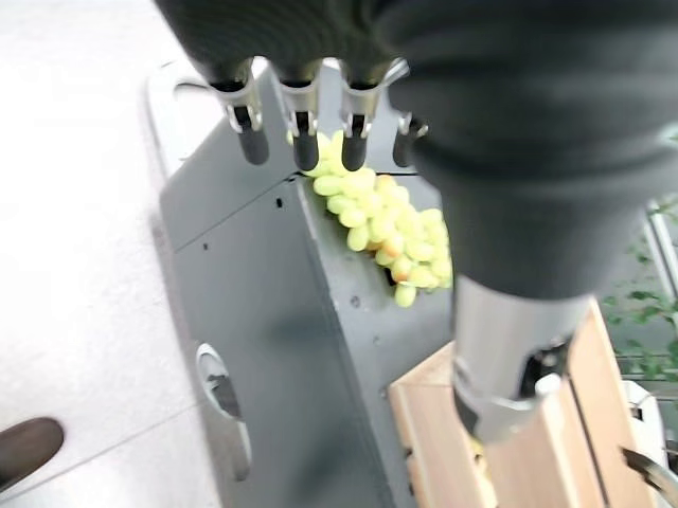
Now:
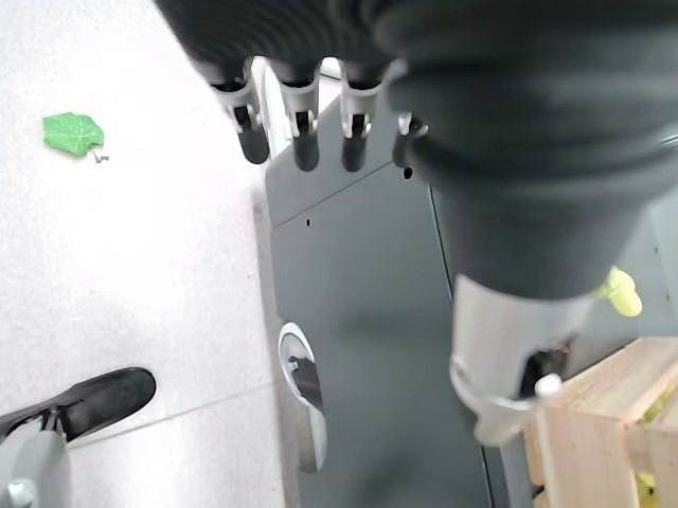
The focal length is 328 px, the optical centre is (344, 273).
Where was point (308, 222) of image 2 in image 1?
[206, 246]
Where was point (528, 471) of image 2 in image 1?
[403, 437]
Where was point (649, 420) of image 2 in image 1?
hidden
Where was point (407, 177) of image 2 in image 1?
[279, 205]
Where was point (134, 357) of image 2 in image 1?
[34, 408]
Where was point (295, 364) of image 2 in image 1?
[214, 382]
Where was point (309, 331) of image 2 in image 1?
[220, 350]
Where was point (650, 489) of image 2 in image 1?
hidden
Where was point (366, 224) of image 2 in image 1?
[255, 248]
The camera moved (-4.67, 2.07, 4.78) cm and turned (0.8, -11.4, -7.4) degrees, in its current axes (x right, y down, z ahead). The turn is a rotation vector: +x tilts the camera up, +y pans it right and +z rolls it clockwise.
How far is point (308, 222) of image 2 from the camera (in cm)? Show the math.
In image 1: (206, 246)
Lens distortion: small
With the camera's turn undone = (206, 246) rotated by (-0.8, 11.4, 7.4) degrees = (282, 240)
Disparity in x = 282 - 308 = -26 px
Pixels from centre = 282 - 344 = -62 px
Depth = (focal length * move right - pixels from centre * move ahead) / disparity = (328 * (-4.67) - (-62) * 4.78) / (-26) = (-1531.76 - (-296.36)) / (-26) = -1235.4 / (-26) = 47.5 cm
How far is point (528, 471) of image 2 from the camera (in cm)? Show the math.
In image 1: (403, 437)
Lens distortion: small
With the camera's turn undone = (403, 437) rotated by (-0.8, 11.4, 7.4) degrees = (450, 462)
Disparity in x = 450 - 528 = -78 px
Pixels from centre = 450 - 344 = 106 px
Depth = (focal length * move right - pixels from centre * move ahead) / disparity = (328 * (-4.67) - 106 * 4.78) / (-78) = (-1531.76 - 506.68) / (-78) = -2038.44 / (-78) = 26.1 cm
